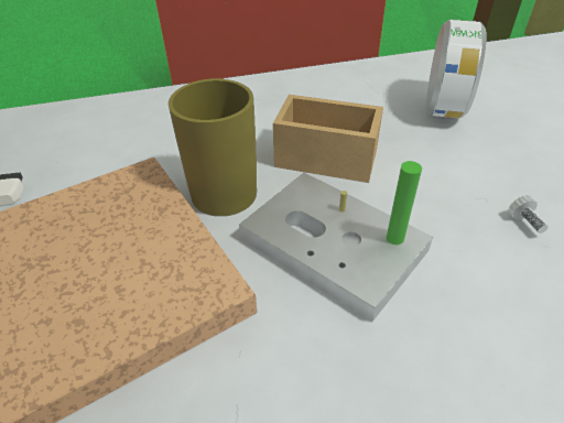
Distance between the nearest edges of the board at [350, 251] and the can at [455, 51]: 14 cm
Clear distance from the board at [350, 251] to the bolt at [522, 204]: 7 cm
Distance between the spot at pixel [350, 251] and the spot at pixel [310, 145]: 10 cm
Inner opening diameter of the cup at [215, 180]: 5 cm
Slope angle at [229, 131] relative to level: 90°
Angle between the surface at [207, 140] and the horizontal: 89°
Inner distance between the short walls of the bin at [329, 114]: 7 cm
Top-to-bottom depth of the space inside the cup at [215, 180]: 8 cm
